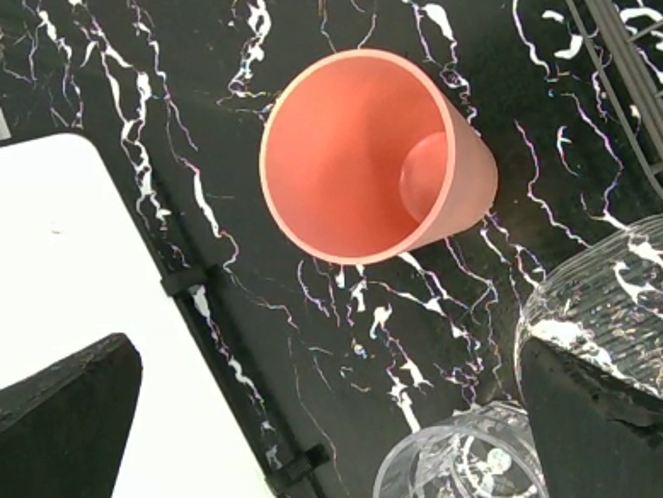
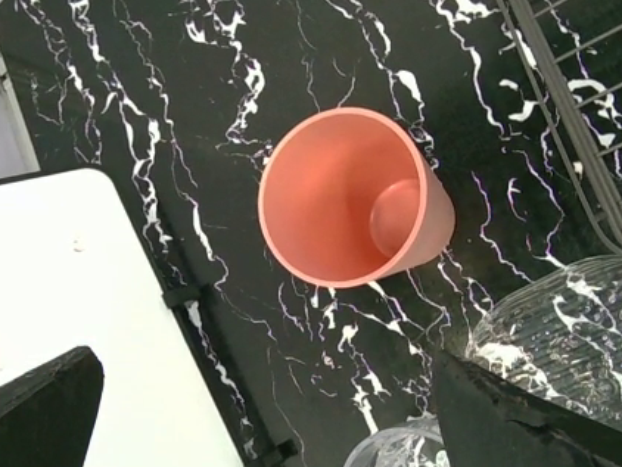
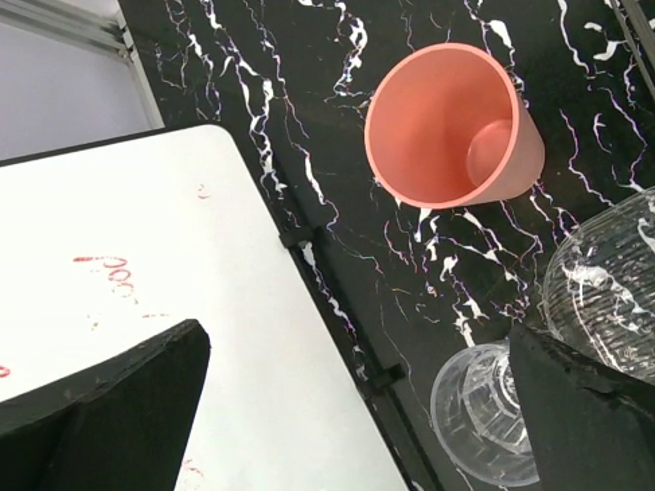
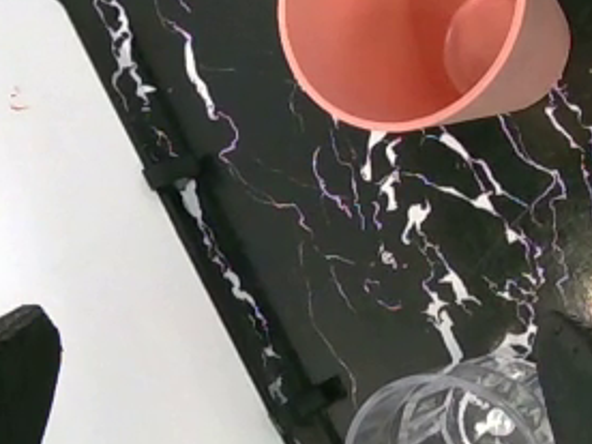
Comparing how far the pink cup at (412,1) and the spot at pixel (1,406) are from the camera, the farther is the pink cup at (412,1).
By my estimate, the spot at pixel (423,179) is 16.0 inches from the camera.
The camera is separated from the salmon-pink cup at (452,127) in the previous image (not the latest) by 14.5 inches.
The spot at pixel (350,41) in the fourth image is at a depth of 12.8 inches.
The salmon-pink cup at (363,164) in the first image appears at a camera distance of 14.3 inches.
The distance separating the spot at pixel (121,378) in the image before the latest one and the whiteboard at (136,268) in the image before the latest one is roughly 13.5 inches.
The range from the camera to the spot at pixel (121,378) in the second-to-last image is 3.8 inches.
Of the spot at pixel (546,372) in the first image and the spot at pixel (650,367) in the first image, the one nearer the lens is the spot at pixel (546,372) in the first image.
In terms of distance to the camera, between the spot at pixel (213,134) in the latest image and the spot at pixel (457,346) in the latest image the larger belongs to the spot at pixel (213,134) in the latest image.
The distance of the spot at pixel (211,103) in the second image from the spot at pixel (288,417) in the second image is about 10.2 inches.
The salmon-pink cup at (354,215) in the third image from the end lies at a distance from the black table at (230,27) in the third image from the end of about 7.8 inches.
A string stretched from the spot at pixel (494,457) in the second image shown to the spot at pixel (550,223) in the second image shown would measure 11.0 inches.
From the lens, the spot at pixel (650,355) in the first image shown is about 13.2 inches away.
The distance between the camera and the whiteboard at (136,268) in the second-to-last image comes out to 16.6 inches.
